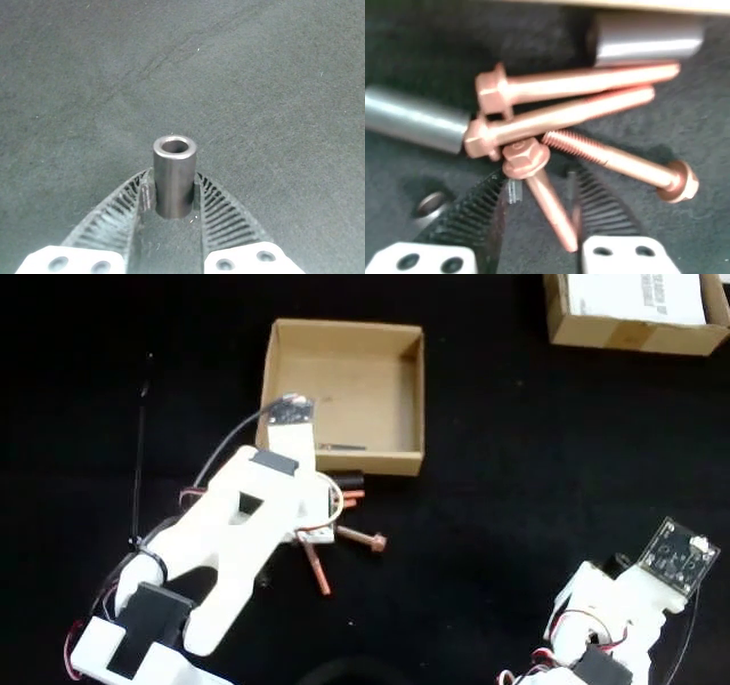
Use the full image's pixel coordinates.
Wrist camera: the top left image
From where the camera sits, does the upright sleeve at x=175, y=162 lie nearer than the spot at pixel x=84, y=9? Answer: yes
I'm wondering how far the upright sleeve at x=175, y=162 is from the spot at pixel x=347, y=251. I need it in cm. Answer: 12.6 centimeters
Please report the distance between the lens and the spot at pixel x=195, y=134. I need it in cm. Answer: 18.2 centimeters
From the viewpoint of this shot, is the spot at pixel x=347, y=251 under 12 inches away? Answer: yes
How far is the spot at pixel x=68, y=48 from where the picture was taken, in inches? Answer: 8.2 inches
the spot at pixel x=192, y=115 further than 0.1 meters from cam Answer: yes
